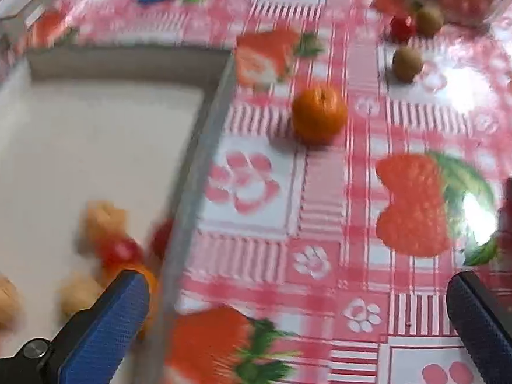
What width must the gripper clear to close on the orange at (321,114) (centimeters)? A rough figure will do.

~4cm

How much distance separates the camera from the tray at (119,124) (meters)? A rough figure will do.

~0.24m

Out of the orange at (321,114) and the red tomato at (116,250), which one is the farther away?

The orange

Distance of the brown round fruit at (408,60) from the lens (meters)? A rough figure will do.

~0.26m

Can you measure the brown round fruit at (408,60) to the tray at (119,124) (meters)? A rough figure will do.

~0.23m

